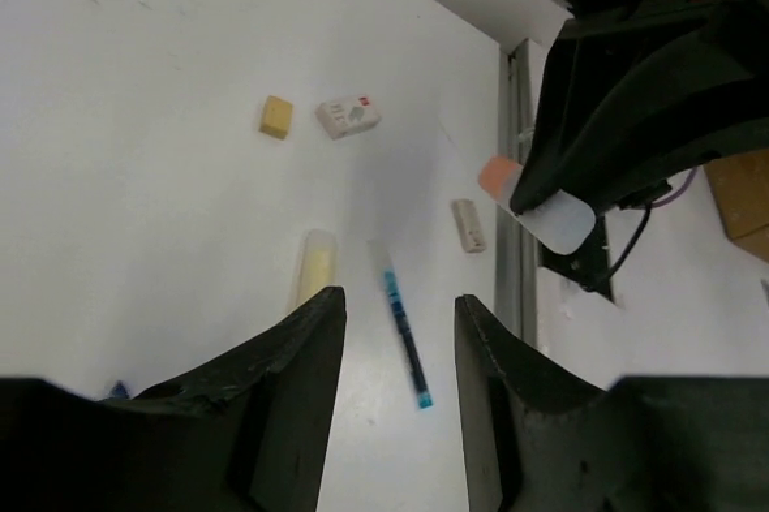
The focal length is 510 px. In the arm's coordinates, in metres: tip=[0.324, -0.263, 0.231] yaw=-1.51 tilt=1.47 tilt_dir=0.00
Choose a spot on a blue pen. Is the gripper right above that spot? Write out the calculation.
Blue pen: at (407, 340)
Spot straight below the gripper: (232, 442)
Gap right in the image: about 0.118 m
Gap up in the image: about 0.090 m
Image right, in the arm's axes = (cos(yaw), sin(yaw)) = (cos(-1.51), sin(-1.51)) = (0.061, -0.998)
Image up, in the arm's axes = (-sin(yaw), cos(yaw)) = (0.998, 0.061)
Move = gap right * image right + gap up * image up = 0.118 * (0.061, -0.998) + 0.090 * (0.998, 0.061) = (0.097, -0.112) m
New position = tip + move = (0.324, -0.263) + (0.097, -0.112) = (0.421, -0.375) m
Length of the move = sqrt(0.097^2 + (-0.112)^2) = 0.148 m
Lined up (within 0.02 m)? 0.148 >= 0.02, so no
